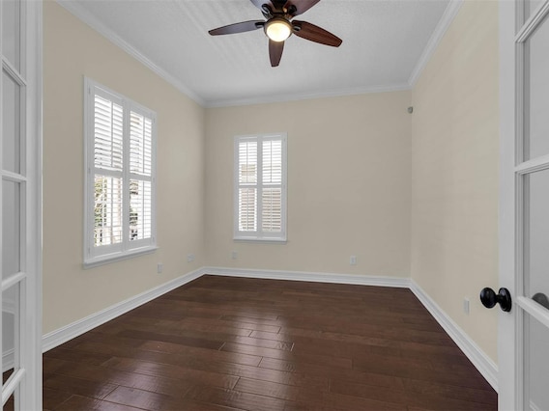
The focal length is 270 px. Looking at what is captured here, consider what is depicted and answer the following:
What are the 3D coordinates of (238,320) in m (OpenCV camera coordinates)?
(-0.37, 1.20, 2.77)

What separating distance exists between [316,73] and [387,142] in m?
1.42

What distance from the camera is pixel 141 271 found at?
3328 millimetres

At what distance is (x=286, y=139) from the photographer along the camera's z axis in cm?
428

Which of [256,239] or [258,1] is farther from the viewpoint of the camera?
[256,239]

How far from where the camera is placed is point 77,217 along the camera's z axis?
253 cm

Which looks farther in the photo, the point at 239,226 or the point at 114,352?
the point at 239,226

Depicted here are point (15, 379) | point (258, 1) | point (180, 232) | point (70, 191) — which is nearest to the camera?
point (15, 379)

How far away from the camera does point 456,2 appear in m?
2.18

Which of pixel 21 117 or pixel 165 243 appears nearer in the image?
pixel 21 117

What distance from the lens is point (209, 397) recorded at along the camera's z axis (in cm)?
168

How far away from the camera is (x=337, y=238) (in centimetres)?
408

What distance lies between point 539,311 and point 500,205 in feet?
1.08

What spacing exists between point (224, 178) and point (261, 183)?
27.0 inches

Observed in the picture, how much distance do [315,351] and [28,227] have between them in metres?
2.02

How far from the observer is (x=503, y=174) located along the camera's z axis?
810mm

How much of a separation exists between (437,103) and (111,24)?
11.2ft

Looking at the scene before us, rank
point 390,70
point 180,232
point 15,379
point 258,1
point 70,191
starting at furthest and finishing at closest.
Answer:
point 180,232
point 390,70
point 70,191
point 258,1
point 15,379

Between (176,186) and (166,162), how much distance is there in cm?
39

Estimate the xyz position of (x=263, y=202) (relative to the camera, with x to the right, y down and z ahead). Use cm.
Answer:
(-17, -5, 441)

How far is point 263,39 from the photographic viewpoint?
286 cm

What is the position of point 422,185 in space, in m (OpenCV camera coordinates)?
(1.87, -0.25, 3.23)

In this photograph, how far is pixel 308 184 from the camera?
165 inches
